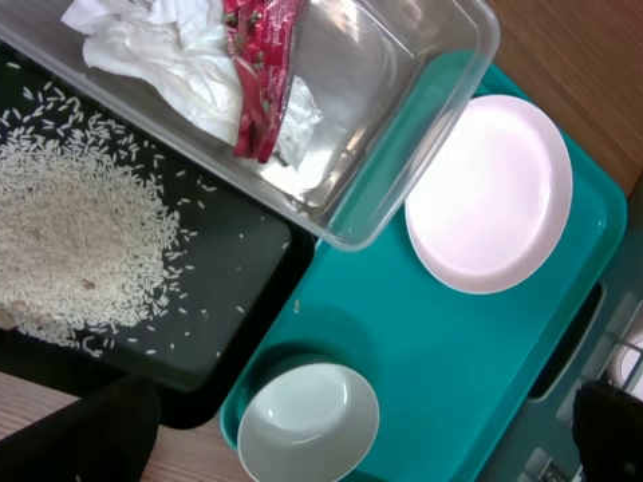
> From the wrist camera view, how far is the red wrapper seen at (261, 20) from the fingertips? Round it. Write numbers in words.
eleven inches
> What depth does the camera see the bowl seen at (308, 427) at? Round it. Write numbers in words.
sixteen inches
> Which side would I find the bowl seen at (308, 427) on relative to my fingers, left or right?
left
